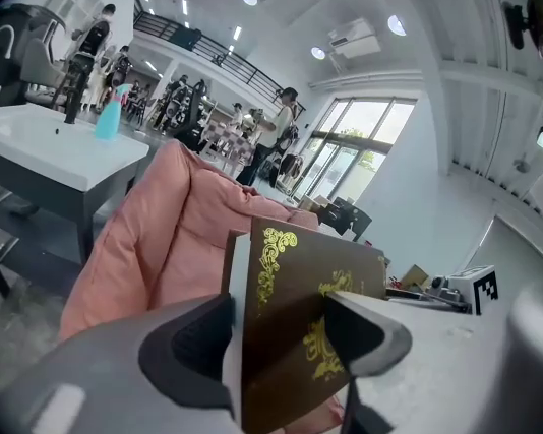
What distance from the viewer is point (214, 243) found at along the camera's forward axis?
500 millimetres

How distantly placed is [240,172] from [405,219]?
298.5cm

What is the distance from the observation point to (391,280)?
183.5 centimetres

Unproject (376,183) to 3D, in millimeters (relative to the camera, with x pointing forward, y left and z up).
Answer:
(2927, -2313, 756)

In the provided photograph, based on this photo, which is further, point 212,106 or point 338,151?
point 212,106

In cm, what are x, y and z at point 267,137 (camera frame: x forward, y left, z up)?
(175.3, 4.8, 97.1)

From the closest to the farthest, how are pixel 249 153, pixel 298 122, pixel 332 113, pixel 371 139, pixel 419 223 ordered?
pixel 249 153 → pixel 419 223 → pixel 371 139 → pixel 332 113 → pixel 298 122

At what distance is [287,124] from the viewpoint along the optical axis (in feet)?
5.427

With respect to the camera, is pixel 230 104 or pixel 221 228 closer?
pixel 221 228

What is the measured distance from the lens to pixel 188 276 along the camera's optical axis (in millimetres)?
438

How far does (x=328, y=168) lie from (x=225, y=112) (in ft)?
16.004

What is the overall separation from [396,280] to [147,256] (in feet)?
9.213

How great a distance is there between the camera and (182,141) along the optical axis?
1.677m

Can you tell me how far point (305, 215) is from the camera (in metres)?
0.627

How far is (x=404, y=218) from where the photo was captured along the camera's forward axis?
2310mm

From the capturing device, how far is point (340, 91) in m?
4.523

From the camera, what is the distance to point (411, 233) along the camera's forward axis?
2140mm

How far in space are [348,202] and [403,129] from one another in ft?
8.393

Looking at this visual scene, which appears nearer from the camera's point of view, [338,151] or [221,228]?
[221,228]

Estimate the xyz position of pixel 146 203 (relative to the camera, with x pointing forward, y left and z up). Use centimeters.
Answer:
(32.0, 30.7, 3.4)

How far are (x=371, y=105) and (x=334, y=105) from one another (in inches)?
66.33

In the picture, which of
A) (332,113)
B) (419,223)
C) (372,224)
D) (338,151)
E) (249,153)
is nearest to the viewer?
(249,153)

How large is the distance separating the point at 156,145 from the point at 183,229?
9.227 ft
